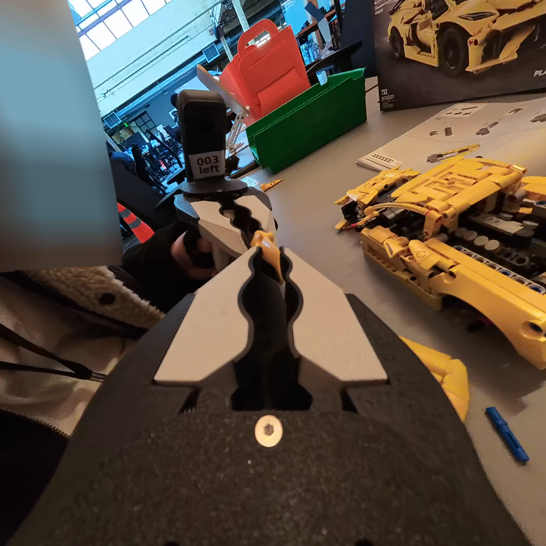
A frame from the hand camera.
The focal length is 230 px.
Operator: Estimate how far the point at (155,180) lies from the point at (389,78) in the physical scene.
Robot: About 405.5cm
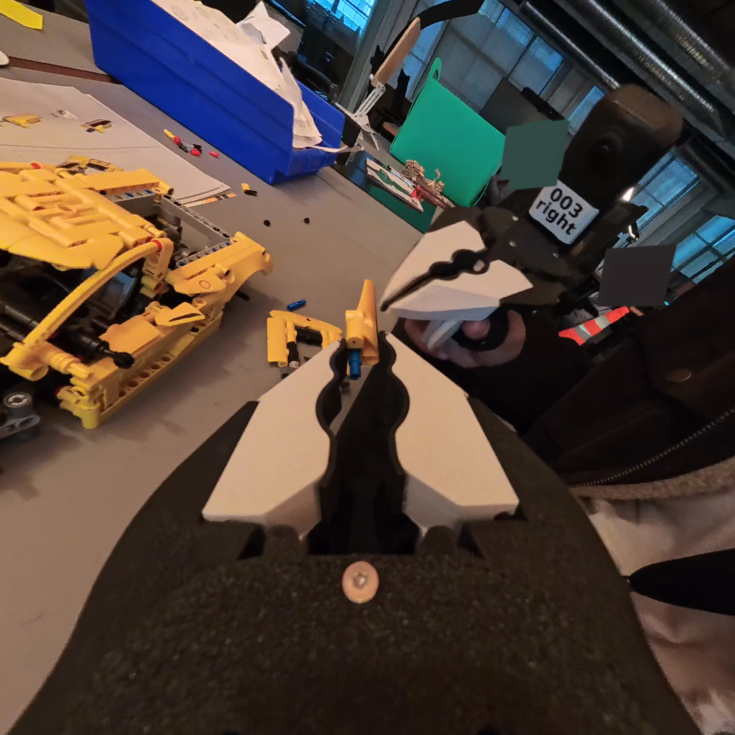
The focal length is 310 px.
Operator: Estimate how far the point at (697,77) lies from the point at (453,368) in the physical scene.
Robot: About 602.9cm
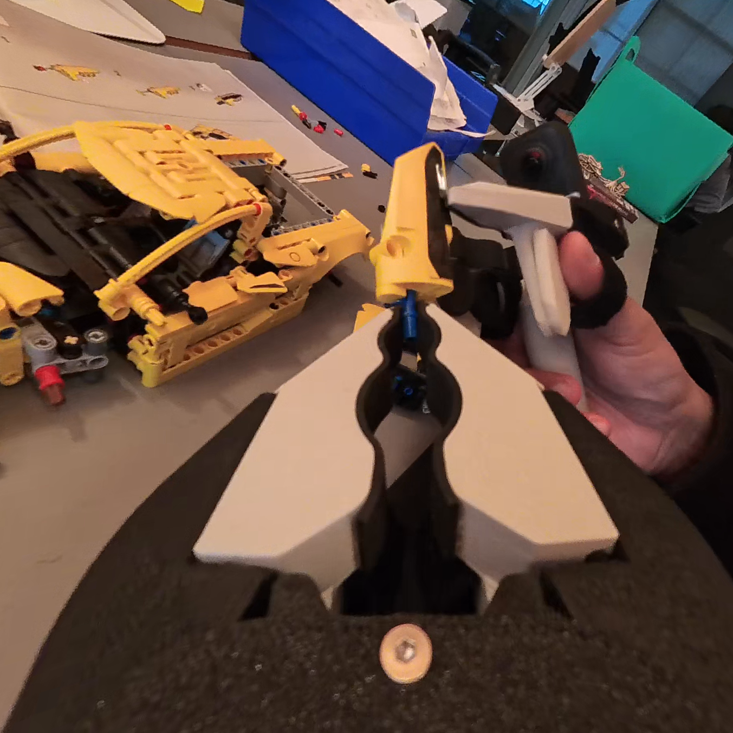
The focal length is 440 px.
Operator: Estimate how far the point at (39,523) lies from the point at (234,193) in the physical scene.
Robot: About 15.3cm
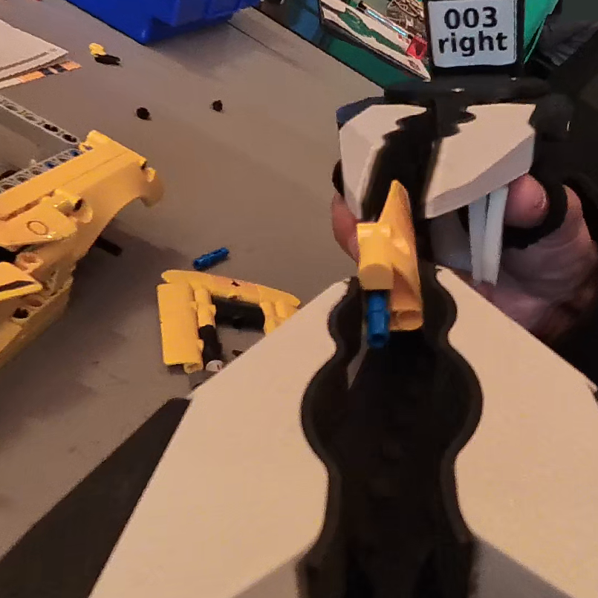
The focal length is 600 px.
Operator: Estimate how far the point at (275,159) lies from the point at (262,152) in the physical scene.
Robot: About 1.0cm
